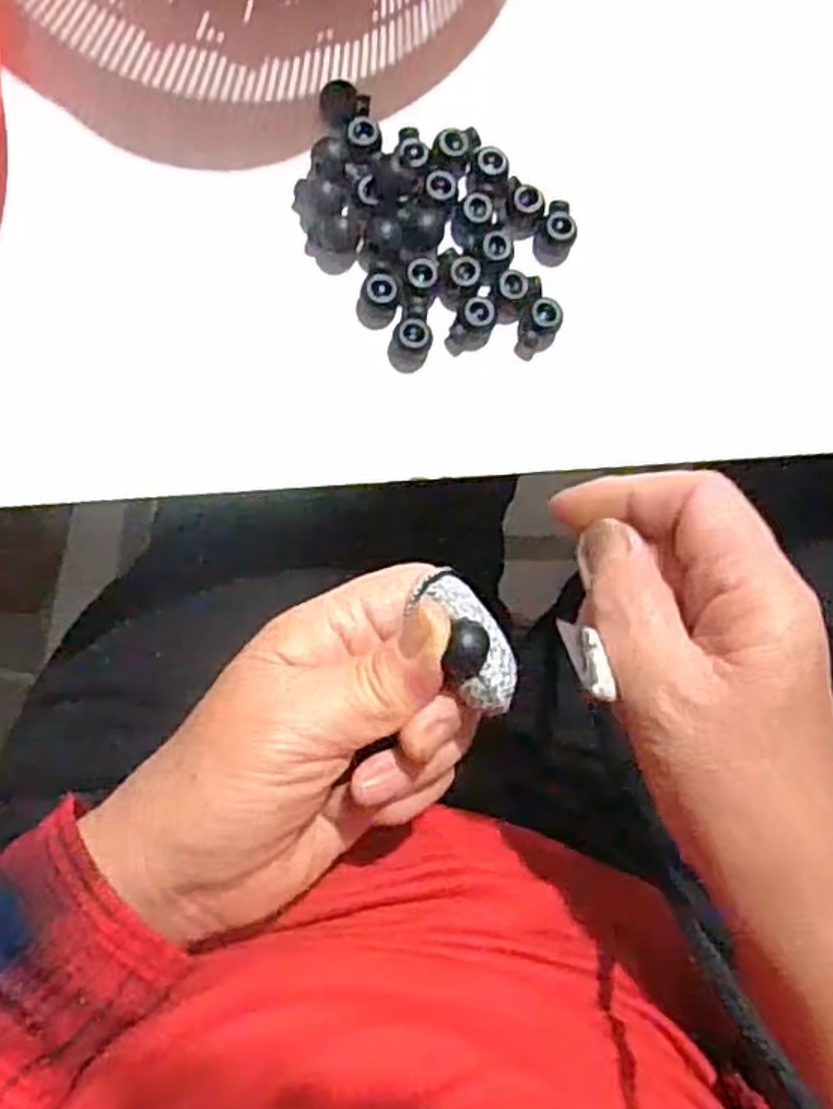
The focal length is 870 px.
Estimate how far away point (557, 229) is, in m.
0.336
